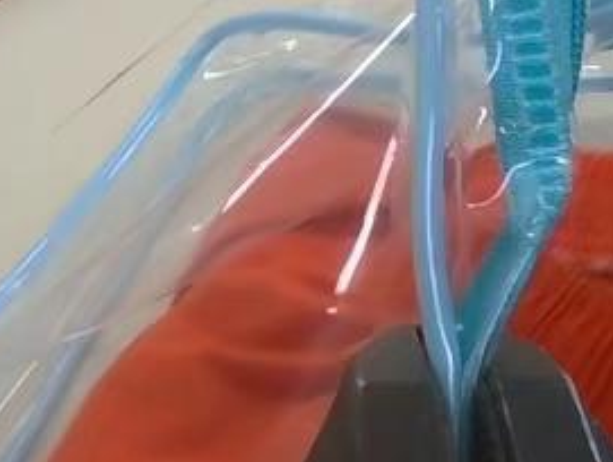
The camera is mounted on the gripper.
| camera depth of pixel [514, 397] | 0.074 meters |
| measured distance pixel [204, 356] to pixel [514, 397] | 0.115 meters |
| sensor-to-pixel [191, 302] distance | 0.186 meters |
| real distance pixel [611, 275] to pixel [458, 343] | 0.093 meters |
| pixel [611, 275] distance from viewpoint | 0.164 meters |
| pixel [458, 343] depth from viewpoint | 0.082 meters |
